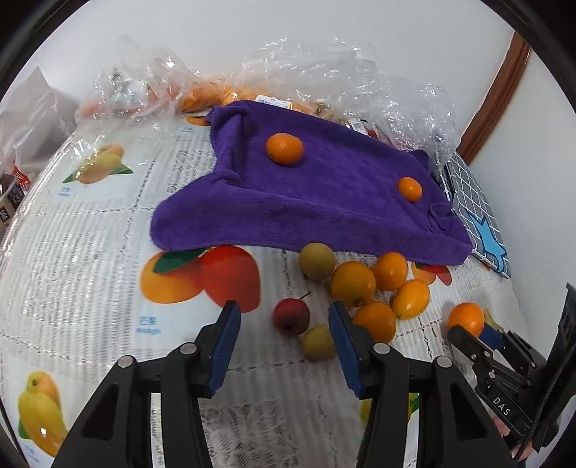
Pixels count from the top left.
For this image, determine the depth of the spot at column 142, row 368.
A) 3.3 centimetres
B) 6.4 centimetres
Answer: B)
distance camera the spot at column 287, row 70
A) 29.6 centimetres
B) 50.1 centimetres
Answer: A)
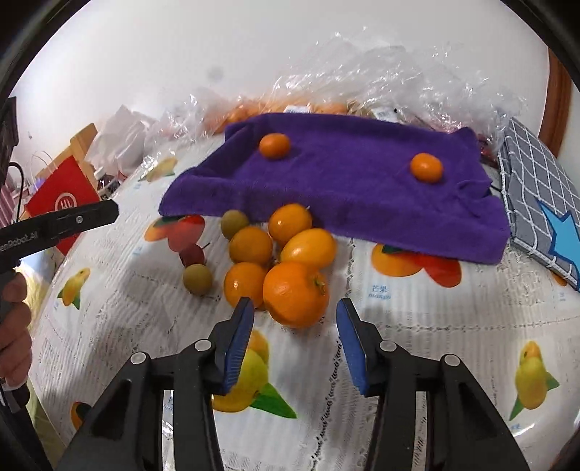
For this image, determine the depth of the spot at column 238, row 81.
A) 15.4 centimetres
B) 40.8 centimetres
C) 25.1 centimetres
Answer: B)
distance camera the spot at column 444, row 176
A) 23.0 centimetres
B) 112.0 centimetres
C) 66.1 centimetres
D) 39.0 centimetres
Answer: A)
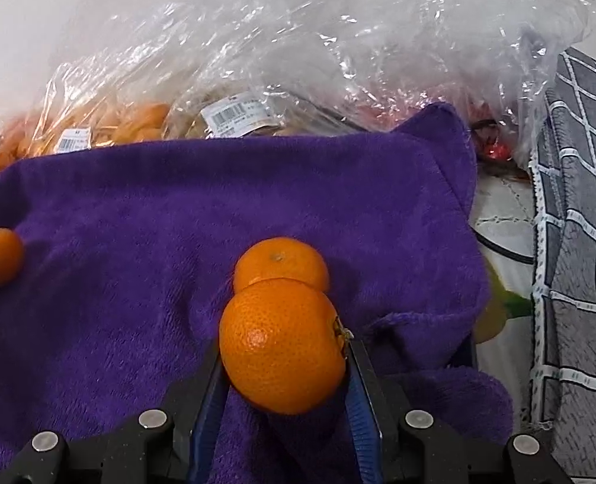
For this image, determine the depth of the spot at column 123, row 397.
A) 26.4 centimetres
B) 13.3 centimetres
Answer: B)
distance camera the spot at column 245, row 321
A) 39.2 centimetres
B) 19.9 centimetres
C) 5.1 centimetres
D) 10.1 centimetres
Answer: D)
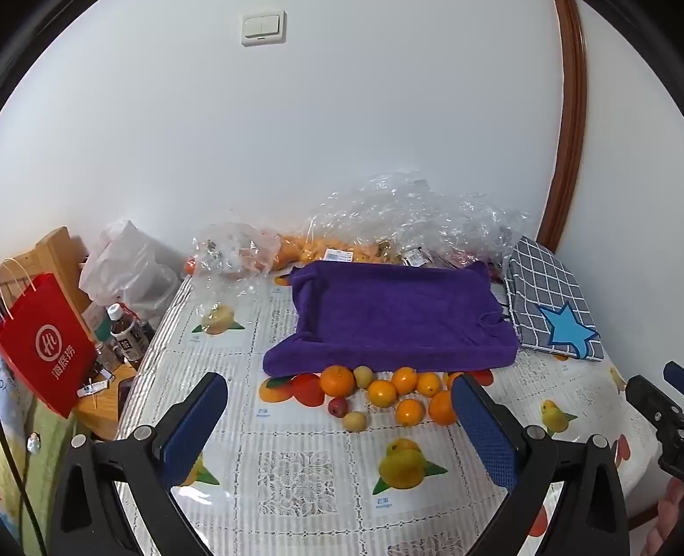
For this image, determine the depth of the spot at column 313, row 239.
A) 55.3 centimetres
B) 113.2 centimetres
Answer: A)
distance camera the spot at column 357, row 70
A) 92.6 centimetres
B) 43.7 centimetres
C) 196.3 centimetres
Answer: B)
